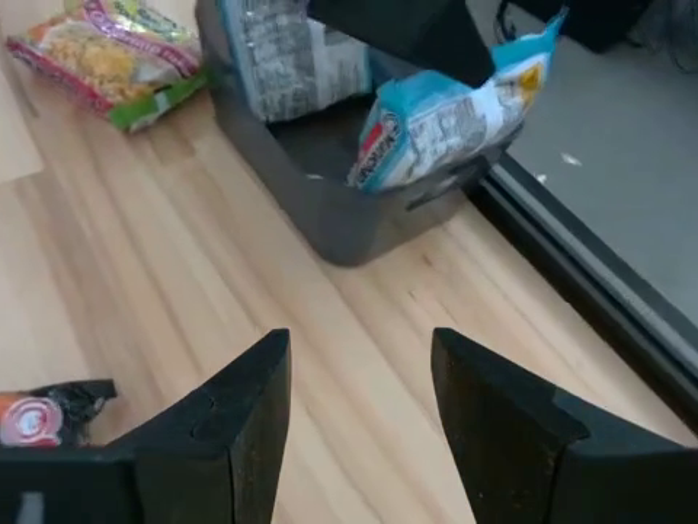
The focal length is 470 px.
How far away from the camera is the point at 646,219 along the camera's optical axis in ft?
5.298

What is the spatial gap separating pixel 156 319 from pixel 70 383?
6.0 centimetres

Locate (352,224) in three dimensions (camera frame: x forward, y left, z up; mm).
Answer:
(268, -2, 21)

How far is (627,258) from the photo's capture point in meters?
1.504

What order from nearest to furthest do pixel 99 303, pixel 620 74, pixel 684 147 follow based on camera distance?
1. pixel 99 303
2. pixel 684 147
3. pixel 620 74

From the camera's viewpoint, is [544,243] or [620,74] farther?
[620,74]

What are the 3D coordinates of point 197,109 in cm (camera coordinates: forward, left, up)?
(36.4, 12.0, 11.9)

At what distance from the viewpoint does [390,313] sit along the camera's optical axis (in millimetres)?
297

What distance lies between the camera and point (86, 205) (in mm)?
299

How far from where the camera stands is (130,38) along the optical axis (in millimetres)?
339

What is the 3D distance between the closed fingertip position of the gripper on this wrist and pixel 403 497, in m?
0.167

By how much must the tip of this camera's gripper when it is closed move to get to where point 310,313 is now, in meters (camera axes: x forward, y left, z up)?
(0.177, 0.028, -0.012)

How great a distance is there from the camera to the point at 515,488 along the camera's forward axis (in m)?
0.072

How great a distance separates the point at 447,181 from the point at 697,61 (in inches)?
100.83

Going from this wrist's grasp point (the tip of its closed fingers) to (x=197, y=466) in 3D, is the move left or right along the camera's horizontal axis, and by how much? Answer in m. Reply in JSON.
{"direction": "left", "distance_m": 0.019}

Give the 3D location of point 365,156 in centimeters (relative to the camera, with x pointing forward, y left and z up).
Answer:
(24.2, -0.8, 5.4)

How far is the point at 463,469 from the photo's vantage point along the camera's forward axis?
0.296 ft

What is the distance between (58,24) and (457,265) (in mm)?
341

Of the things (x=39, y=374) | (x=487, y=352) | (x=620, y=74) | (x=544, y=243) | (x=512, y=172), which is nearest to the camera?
(x=487, y=352)

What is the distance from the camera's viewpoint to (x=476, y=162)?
0.277 m

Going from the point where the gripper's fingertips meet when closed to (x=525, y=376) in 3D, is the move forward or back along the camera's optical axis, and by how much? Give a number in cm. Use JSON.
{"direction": "back", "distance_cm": 2.8}

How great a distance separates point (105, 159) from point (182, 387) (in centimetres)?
17.8

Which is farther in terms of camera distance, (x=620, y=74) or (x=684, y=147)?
(x=620, y=74)

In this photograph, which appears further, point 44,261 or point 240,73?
point 240,73

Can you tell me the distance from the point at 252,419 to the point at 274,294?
0.739ft

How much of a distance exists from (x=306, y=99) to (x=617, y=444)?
0.342 meters

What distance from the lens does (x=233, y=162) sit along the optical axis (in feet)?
1.120
